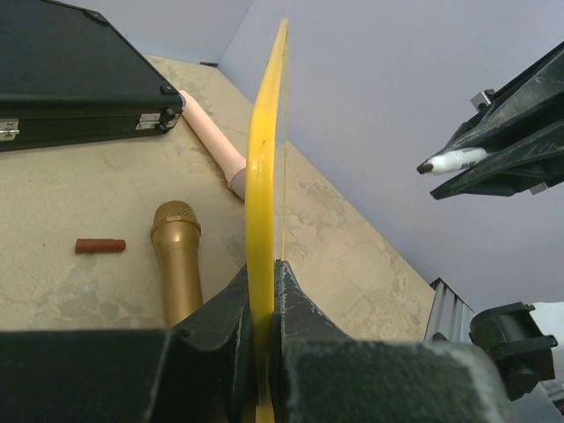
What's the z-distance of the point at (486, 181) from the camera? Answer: 21 centimeters
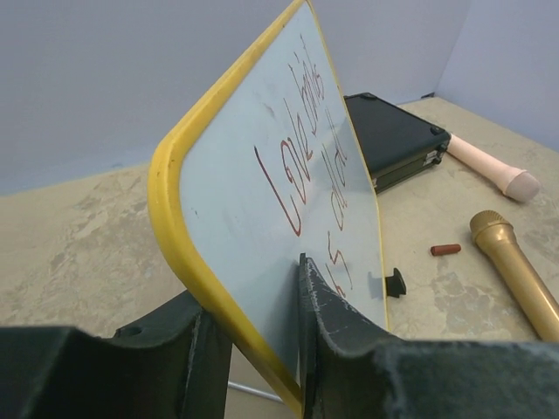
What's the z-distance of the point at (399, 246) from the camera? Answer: 45 centimeters
